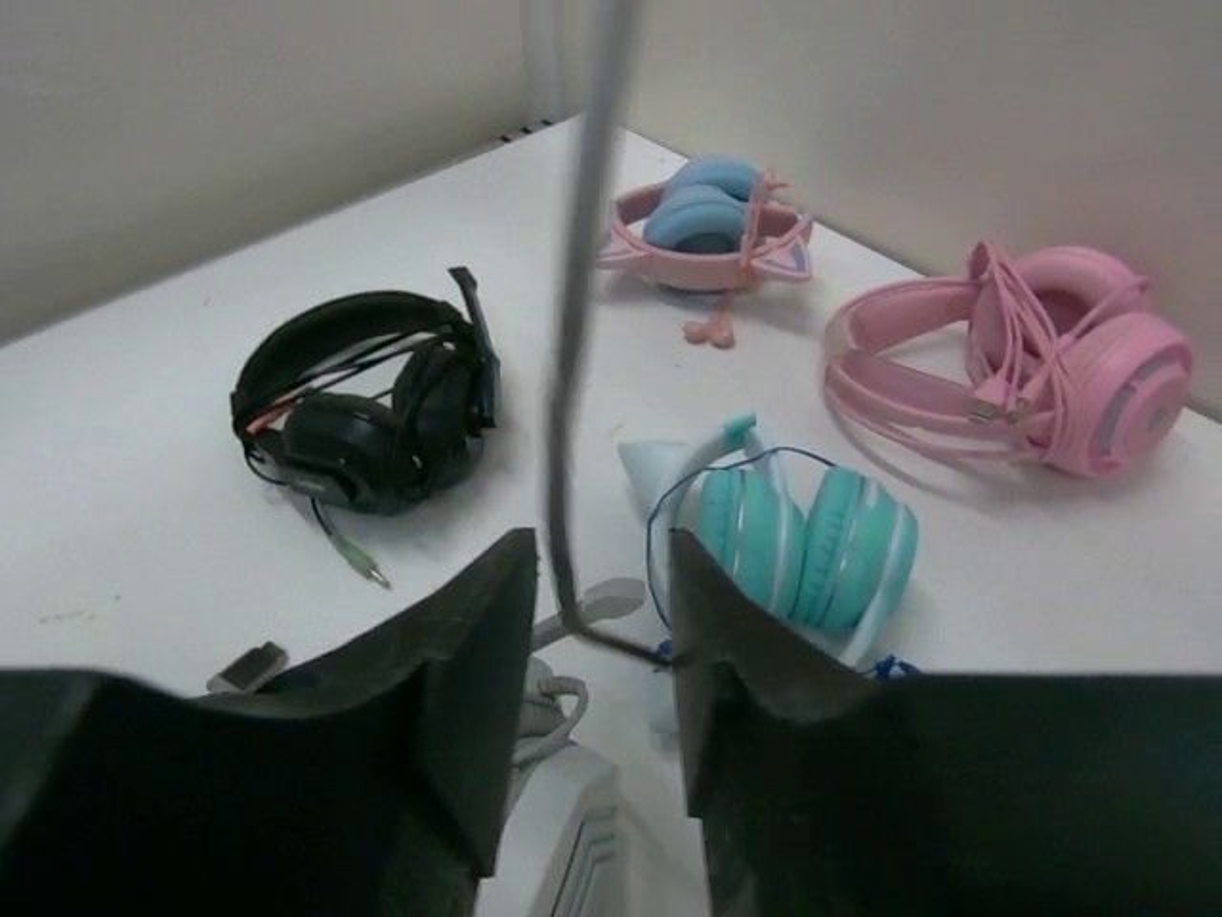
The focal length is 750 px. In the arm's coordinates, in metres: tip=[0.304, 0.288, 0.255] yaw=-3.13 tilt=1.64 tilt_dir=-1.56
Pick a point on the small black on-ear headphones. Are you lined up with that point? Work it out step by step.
Small black on-ear headphones: pixel (358, 453)
Going straight down, the gripper lands at: (604, 839)
Offset right in the picture: about -0.138 m
Offset up in the picture: about 0.190 m
Picture right, in the arm's axes = (cos(yaw), sin(yaw)) = (cos(-3.13), sin(-3.13)) = (-1.000, -0.012)
Picture up, in the arm's axes = (-sin(yaw), cos(yaw)) = (0.012, -1.000)
Move = offset right * picture right + offset up * picture up = -0.138 * (-1.000, -0.012) + 0.190 * (0.012, -1.000) = (0.140, -0.188) m
Goal = tip + move = (0.304, 0.288) + (0.140, -0.188) = (0.444, 0.100) m
Length of the move = sqrt(0.140^2 + (-0.188)^2) = 0.234 m
Lined up (within 0.02 m)? 0.234 >= 0.02, so no
